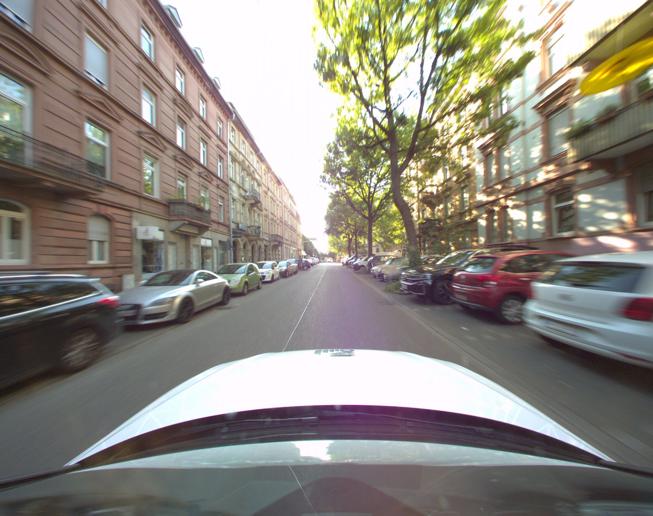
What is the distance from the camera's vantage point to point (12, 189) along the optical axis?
23.5 ft

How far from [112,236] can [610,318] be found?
14867 millimetres

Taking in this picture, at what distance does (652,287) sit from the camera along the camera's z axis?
2.67 m

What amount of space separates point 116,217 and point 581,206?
65.5ft

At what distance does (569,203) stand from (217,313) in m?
15.5

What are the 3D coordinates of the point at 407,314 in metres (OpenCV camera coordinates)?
(2.02, 1.50, 6.40)

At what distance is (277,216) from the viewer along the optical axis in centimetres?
4329

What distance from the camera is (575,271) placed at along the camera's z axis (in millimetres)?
3296

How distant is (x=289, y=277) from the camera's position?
71.2 ft

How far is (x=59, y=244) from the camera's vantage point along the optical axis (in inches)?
331

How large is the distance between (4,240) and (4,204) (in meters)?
2.07

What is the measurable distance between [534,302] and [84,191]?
1286 cm

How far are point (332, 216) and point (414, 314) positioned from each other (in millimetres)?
30635

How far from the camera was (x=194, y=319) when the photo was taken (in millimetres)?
6803

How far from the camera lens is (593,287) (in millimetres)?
2981

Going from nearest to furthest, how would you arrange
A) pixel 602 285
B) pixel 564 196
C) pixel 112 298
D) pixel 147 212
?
pixel 602 285 → pixel 112 298 → pixel 147 212 → pixel 564 196

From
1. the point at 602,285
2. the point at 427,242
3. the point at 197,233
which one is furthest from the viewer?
the point at 427,242

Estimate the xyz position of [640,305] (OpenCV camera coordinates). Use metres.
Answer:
(3.34, 0.52, 2.64)

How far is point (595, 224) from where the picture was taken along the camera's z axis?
32.3 ft

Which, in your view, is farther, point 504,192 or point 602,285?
point 504,192

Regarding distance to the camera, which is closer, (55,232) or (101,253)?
(55,232)

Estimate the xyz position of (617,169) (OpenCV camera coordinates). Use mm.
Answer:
(10592, -3182, 9038)

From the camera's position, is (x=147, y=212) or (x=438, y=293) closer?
(x=438, y=293)
